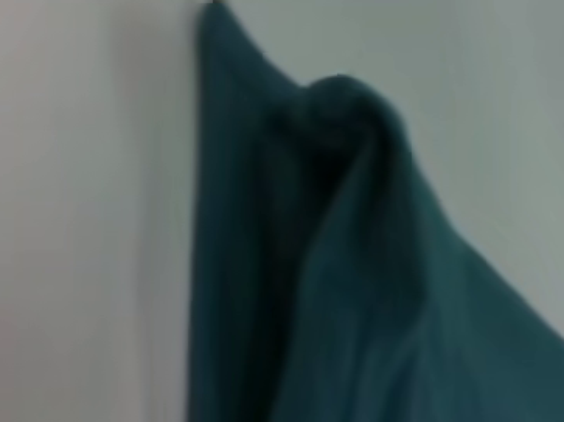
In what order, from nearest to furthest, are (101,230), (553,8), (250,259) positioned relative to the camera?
(101,230)
(250,259)
(553,8)

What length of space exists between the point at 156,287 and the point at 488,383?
0.203m

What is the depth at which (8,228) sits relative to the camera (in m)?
0.211

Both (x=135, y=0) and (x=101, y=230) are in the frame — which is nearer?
(x=101, y=230)

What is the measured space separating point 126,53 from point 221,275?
70 mm

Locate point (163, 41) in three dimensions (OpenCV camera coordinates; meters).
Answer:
(-0.036, -0.053, 0.292)

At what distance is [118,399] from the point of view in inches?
8.71

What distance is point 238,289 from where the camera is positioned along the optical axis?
27.4cm

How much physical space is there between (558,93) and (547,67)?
24 mm

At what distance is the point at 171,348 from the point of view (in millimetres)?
243

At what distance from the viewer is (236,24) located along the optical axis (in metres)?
0.324

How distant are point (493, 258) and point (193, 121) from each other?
0.794 ft

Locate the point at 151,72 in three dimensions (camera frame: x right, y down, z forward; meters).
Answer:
(-0.039, -0.041, 0.280)

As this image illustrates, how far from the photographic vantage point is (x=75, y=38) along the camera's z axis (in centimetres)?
25.5

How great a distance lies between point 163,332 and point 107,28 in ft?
0.294

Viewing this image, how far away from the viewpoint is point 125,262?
24.0 cm

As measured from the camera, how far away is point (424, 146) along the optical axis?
1.501ft

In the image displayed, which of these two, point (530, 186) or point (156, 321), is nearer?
point (156, 321)

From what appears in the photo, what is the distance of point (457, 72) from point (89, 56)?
1.108 ft

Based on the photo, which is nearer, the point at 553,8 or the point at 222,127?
the point at 222,127

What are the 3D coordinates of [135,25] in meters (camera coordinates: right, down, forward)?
(-0.043, -0.055, 0.282)

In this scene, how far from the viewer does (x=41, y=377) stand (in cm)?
20.4

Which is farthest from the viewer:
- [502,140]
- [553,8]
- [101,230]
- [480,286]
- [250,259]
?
[553,8]
